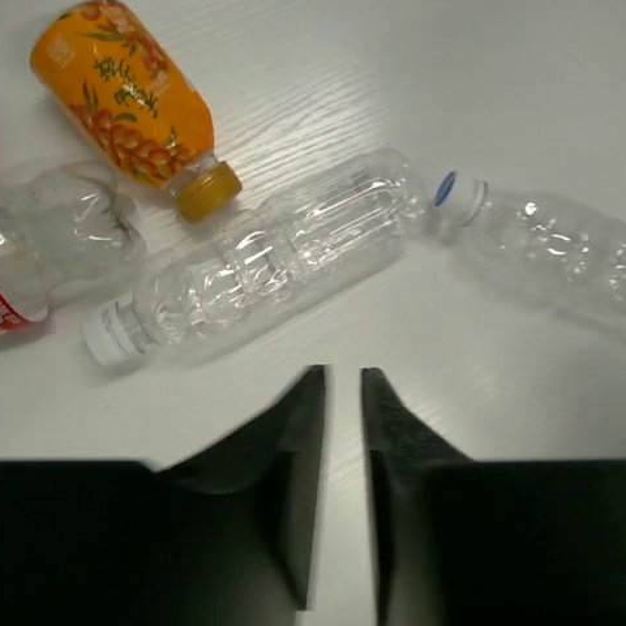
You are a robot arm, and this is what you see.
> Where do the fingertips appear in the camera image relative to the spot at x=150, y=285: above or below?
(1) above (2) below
2
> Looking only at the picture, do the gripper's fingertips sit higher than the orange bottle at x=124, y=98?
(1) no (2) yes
1
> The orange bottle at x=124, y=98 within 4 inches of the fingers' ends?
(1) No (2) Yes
1
